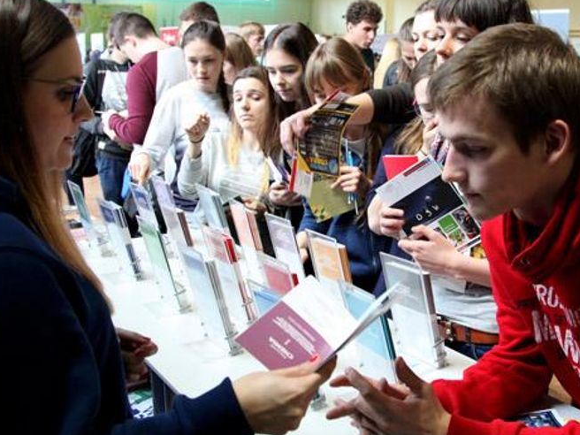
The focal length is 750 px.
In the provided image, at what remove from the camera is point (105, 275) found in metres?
2.42

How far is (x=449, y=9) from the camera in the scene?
2.00 metres

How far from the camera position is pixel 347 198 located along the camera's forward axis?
2238 millimetres

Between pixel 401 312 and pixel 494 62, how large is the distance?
741 millimetres

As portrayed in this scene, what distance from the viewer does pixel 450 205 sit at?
68.0 inches

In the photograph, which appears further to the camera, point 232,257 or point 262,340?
point 232,257

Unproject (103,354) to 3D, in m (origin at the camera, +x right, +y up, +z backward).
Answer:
(-0.24, -0.17, -0.96)

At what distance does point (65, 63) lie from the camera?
98 centimetres

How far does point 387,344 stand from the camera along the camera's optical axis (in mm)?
1386

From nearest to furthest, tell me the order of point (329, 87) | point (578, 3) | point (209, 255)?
point (209, 255) → point (329, 87) → point (578, 3)

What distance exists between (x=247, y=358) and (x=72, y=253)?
2.60 feet

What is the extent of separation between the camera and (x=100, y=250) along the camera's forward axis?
265 cm

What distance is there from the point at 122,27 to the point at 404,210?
2909 mm

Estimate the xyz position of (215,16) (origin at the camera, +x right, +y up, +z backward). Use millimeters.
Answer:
(-480, 1296, -4869)

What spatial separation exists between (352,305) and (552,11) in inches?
219

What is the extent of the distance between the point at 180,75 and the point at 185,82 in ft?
1.18

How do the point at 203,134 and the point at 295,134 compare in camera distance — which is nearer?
the point at 295,134

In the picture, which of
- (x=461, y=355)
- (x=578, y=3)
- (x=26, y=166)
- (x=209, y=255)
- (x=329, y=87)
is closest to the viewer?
(x=26, y=166)

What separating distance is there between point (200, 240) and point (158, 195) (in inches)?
13.2

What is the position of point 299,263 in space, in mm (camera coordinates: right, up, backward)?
(25, -125, -2017)

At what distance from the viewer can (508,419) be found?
53.5 inches

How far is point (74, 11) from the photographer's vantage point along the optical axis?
20.7 ft

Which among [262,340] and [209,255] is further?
[209,255]
